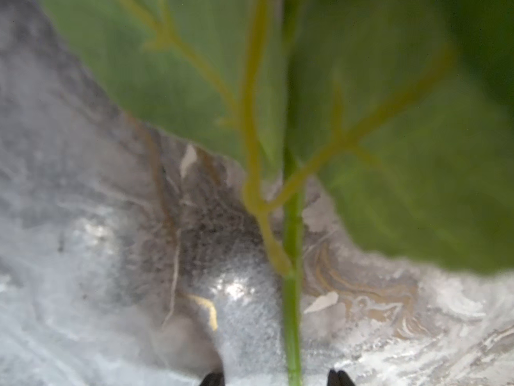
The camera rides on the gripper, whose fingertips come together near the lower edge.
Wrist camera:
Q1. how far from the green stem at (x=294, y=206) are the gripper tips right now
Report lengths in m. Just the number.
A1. 0.062

